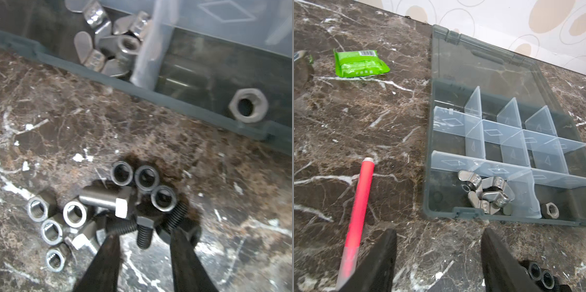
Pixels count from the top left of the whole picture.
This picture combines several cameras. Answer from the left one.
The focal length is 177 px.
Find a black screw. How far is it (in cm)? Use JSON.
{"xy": [143, 240], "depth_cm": 14.8}
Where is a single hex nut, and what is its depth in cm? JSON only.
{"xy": [246, 105], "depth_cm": 13.6}
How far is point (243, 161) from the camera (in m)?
0.144
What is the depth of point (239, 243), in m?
0.146
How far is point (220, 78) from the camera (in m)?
0.146
